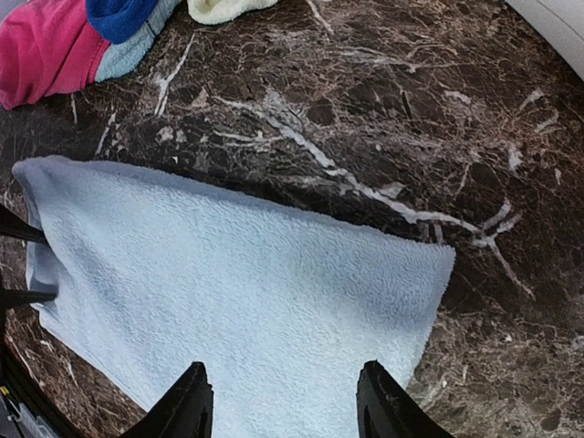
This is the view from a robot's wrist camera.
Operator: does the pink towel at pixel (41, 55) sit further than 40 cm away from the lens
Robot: no
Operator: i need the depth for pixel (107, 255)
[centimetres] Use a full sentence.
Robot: In camera coordinates, pixel (107, 255) has a depth of 19.5 cm.
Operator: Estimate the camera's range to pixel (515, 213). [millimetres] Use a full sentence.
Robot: The range from the camera to pixel (515, 213) is 138 mm.
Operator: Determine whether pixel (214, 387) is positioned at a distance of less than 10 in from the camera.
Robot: yes
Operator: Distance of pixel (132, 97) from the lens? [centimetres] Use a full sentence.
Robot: Relative to the camera, pixel (132, 97) sits at a depth of 21.9 cm.
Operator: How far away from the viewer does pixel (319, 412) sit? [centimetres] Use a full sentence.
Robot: From where the picture was taken, pixel (319, 412) is about 15.5 cm away.
